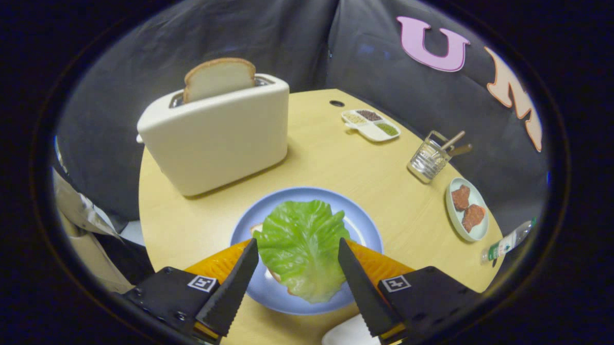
In this image, which is closer: the blue plate near 367,228 or the point at 206,74?
the point at 206,74
Of the cream toaster near 218,138 and the point at 410,74, which lies nearer to the camera?
the cream toaster near 218,138
How far from the point at 206,74 is the blue plate near 367,228? Give it in inches. Roughly is fine.
13 inches
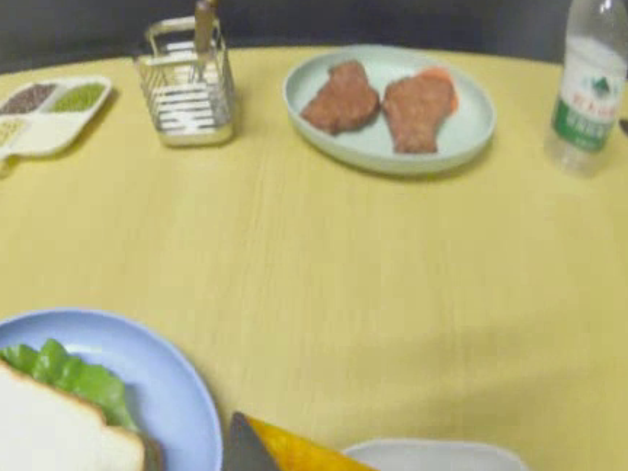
In this image, which is closer: the metal utensil holder near 186,85 or the blue plate near 183,419?
the blue plate
Of the point at 159,298 and the point at 31,122, which lies nearer to the camera?
the point at 159,298
How far from the blue plate near 183,419 is the point at 422,249? Give it in inches. Roughly is fine.
9 inches
